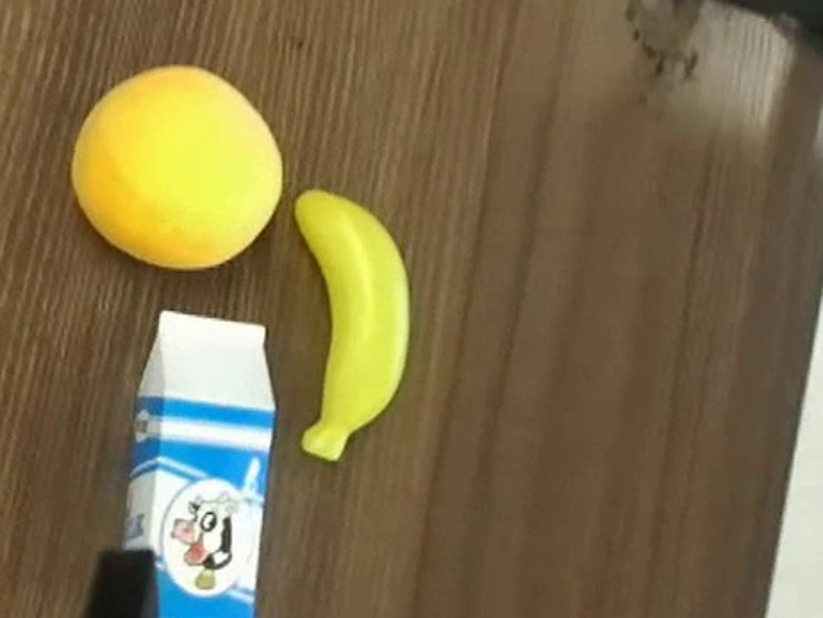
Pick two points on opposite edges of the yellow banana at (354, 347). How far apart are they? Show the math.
Actual span ≈ 8.3 cm
Endpoints: (349, 201), (358, 429)
Apparent span = √((358 − 349)² + (429 − 201)²) = 228 px
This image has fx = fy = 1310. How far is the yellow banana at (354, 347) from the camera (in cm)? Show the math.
Distance from the camera = focal length × actual span ÷ apparent span = 1310 × 8.3 ÷ 228 = 47.7 cm
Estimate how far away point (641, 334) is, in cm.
53.7
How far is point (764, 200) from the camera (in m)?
0.551
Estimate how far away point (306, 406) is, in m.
0.492
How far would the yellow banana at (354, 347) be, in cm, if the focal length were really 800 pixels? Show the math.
Distance from the camera = focal length × actual span ÷ apparent span = 800 × 8.3 ÷ 228 = 29.1 cm
